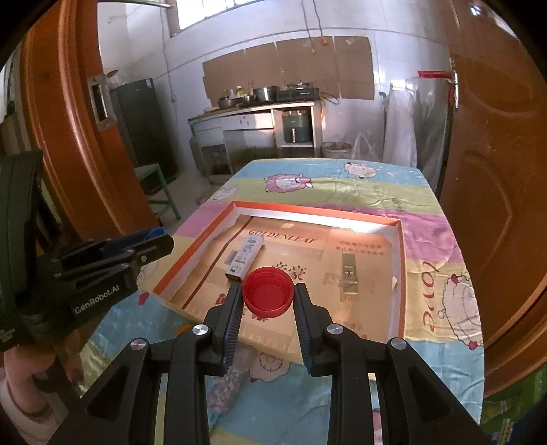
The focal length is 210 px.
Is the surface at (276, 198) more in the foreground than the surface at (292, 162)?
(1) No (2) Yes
2
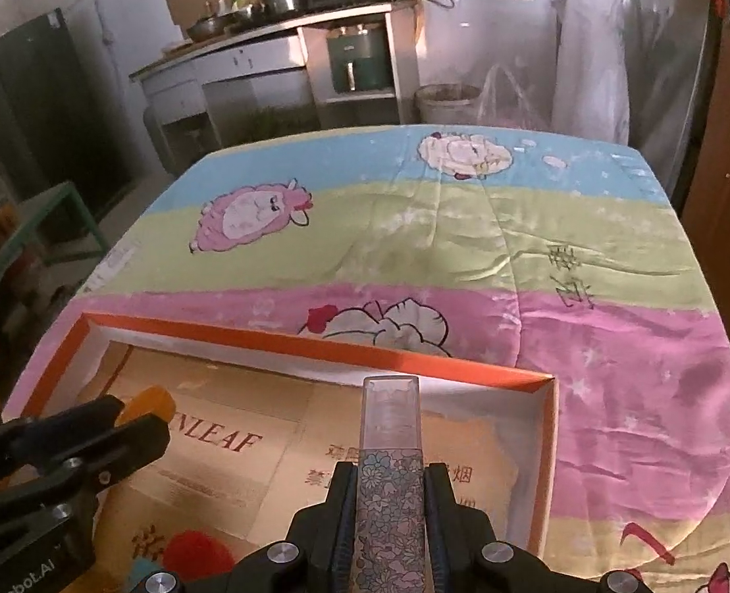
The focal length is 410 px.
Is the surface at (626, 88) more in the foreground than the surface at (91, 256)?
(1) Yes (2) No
1
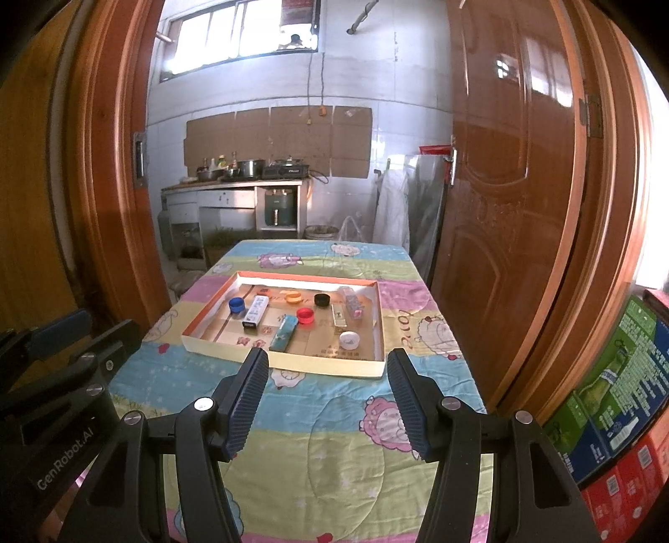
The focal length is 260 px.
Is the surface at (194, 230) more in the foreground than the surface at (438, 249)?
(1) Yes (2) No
2
